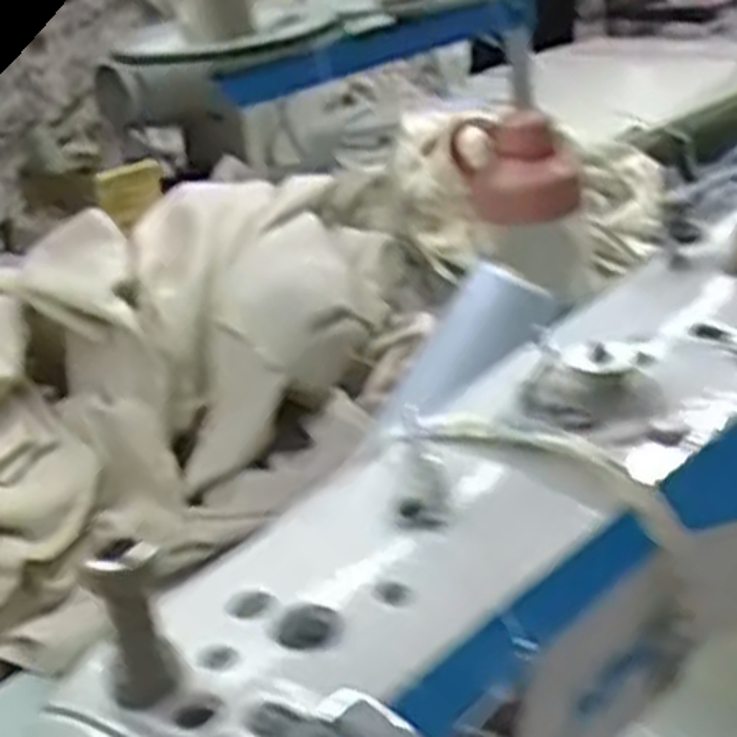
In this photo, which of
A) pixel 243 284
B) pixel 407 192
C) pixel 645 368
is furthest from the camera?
pixel 407 192

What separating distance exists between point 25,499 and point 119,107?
63.9 centimetres

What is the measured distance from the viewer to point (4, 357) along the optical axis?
0.808 metres

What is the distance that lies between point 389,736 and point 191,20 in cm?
48.5

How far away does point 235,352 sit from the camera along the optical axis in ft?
2.485

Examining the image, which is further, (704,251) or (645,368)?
(704,251)

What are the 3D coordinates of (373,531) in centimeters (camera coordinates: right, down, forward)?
(0.1, 4.4, 31.6)

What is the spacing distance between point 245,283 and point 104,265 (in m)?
0.105

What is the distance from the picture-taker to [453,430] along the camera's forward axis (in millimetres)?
363

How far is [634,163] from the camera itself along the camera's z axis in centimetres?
127.5

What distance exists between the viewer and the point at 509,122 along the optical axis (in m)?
0.672

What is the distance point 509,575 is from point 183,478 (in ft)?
1.614

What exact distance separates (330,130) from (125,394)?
0.726m

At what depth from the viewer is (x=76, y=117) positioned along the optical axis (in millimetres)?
2041

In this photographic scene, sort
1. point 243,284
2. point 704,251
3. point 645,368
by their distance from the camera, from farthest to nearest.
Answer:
point 243,284, point 704,251, point 645,368

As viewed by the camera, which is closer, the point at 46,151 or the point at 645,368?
the point at 645,368

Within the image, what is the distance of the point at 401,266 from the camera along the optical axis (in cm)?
113.5

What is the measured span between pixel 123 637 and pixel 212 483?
0.497 metres

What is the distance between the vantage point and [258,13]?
631mm

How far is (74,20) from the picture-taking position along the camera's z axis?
2313 millimetres

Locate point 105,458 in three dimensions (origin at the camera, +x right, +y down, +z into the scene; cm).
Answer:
(-17.4, 6.0, 77.0)

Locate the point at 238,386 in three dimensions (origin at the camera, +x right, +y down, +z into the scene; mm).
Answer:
(-85, 12, 759)

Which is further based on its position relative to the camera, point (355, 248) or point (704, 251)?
point (355, 248)
